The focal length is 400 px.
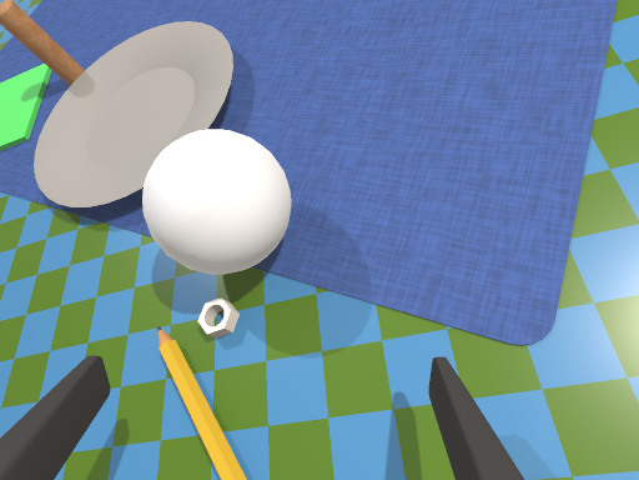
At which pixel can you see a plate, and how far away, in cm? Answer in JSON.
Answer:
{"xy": [131, 113], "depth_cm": 29.7}

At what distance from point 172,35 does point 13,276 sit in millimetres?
209

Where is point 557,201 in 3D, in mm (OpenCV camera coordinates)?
(101, -16, 169)

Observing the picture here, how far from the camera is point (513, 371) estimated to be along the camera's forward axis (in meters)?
0.148

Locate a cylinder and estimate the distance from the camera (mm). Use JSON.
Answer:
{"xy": [39, 41], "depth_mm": 316}

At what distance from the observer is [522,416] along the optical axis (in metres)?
0.141

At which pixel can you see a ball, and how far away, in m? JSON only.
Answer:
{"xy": [216, 201], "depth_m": 0.154}

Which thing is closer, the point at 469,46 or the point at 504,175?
the point at 504,175

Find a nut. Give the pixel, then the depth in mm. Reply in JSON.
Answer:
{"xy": [211, 315], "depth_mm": 198}

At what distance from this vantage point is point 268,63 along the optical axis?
275 millimetres

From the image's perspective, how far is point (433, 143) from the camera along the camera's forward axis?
20.2cm

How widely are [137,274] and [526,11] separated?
0.866 feet

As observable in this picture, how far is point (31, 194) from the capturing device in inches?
11.83

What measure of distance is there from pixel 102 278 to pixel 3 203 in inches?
5.75

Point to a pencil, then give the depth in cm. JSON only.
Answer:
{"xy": [199, 410], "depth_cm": 17.2}

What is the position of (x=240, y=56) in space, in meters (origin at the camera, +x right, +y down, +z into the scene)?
(-0.058, -0.133, 0.289)

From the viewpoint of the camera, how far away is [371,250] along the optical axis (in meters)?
0.188

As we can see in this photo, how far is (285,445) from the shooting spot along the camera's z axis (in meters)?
0.163

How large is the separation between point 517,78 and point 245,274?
6.77 inches

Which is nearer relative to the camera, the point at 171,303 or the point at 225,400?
the point at 225,400

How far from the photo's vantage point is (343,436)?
0.516ft

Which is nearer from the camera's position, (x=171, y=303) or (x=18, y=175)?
(x=171, y=303)
